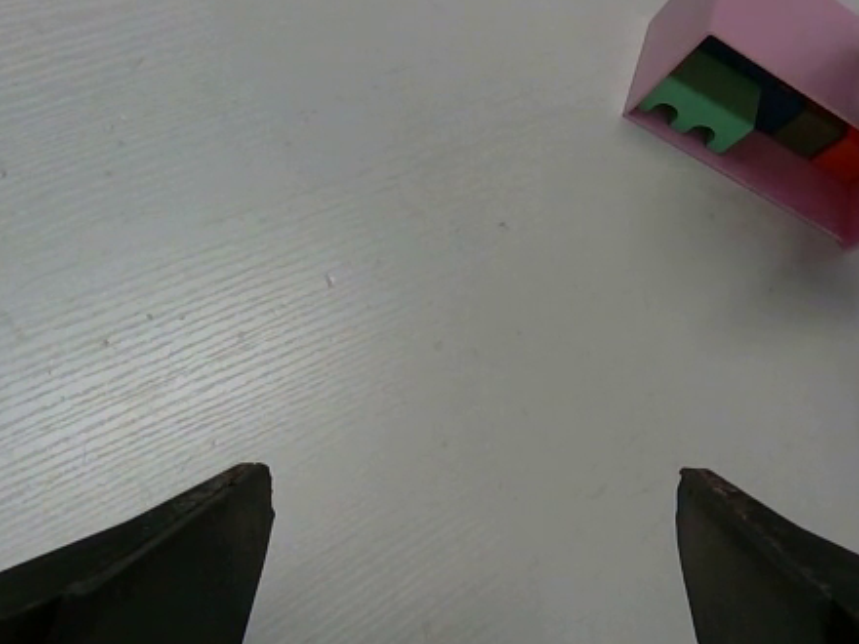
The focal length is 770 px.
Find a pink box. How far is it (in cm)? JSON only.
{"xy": [815, 40], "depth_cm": 37.4}
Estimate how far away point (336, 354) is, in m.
0.322
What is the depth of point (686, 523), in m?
0.141
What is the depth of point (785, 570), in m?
0.093
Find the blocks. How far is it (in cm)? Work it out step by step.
Location: (746, 114)
Edges: (667, 78), (754, 128)
Span in pixels = √((754 − 667)² + (128 − 78)²) = 100 px
Real span ≈ 5.4 cm
Distance = focal length × real span / span in pixels = 770 × 5.4 / 100 = 41.6 cm
